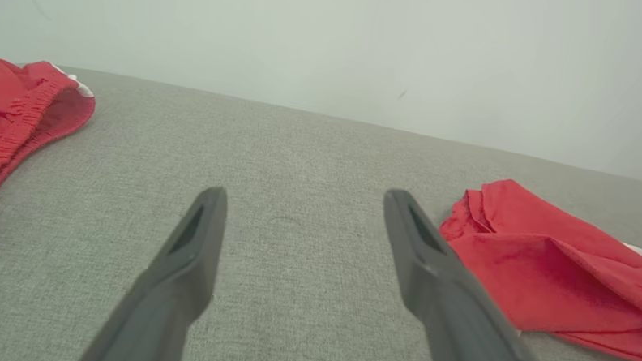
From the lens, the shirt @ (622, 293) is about 10.3 inches away.
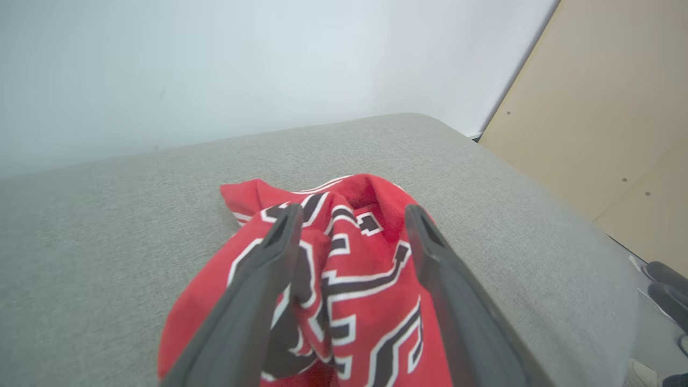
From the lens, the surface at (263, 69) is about 18.8 inches away.
